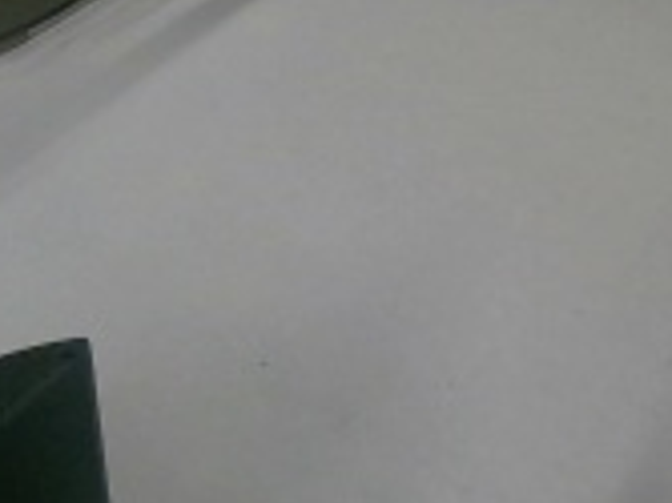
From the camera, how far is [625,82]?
0.223 m

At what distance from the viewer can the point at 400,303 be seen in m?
0.170

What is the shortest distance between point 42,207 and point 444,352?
8.5 cm

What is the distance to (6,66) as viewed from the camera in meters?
0.212

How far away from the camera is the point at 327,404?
0.154m

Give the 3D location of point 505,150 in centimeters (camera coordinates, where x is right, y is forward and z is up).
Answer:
(4.0, 20.2, 2.3)

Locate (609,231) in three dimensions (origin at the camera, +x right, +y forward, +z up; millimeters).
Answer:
(60, 186, 4)

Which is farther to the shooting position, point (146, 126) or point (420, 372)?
point (146, 126)

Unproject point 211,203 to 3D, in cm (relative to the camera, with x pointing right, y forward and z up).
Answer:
(-2.5, 18.6, 1.0)

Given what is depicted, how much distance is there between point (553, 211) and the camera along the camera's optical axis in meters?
0.190

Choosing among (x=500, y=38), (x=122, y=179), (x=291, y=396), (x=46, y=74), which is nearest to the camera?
(x=291, y=396)

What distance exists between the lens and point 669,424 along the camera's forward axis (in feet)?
0.503

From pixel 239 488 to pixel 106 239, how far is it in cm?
6.1

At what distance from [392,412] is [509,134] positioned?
8.3cm

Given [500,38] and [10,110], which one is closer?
[10,110]

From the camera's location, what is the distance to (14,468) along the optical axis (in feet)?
0.233

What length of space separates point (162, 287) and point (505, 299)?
2.60 inches

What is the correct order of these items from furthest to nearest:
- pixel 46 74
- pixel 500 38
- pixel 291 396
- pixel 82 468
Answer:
1. pixel 500 38
2. pixel 46 74
3. pixel 291 396
4. pixel 82 468

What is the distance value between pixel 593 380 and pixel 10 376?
0.370 feet

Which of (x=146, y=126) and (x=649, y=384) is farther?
(x=146, y=126)

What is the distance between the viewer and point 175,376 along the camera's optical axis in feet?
0.515

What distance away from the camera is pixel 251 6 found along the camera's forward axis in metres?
0.235

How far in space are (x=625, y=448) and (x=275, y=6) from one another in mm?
147
